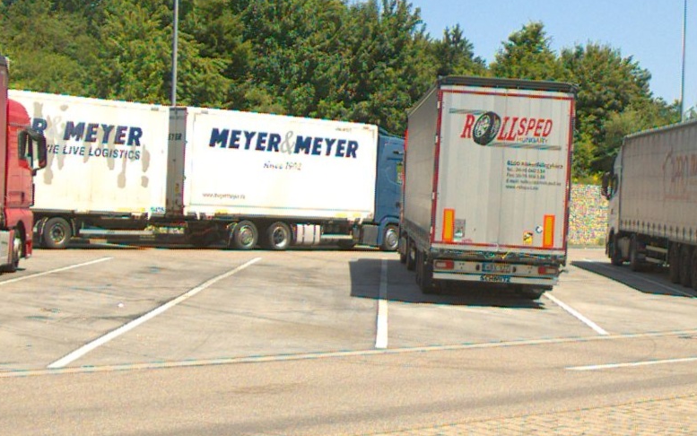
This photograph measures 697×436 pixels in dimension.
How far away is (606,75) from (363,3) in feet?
49.5

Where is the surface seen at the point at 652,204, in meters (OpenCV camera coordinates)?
(8.49, -0.34, 40.14)

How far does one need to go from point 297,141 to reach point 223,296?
66.7 ft

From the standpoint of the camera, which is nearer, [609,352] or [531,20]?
[609,352]

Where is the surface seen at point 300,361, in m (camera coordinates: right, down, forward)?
(-0.55, 1.59, 16.92)

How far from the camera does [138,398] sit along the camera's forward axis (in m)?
12.7

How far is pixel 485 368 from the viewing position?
1589 cm

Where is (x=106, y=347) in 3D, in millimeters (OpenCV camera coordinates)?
(-2898, 1479, 17520)

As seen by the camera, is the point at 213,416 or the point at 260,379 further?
the point at 260,379

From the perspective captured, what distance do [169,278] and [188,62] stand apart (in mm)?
24848

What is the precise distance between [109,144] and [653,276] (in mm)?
15476

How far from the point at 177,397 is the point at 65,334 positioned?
6.39 meters

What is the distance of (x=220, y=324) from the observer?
21.1m

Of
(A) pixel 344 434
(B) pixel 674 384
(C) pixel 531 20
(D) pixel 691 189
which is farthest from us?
(C) pixel 531 20

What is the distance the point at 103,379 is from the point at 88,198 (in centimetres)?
2656

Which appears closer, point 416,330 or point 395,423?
point 395,423

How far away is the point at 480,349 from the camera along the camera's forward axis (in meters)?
18.8

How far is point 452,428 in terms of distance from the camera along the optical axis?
9.87 metres

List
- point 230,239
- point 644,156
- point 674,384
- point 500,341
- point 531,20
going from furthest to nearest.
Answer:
point 531,20 > point 230,239 > point 644,156 > point 500,341 > point 674,384

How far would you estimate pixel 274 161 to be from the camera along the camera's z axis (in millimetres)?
45258

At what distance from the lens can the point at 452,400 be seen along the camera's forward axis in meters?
12.7

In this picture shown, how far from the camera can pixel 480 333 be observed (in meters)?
21.4

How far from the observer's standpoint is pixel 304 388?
13.7 metres
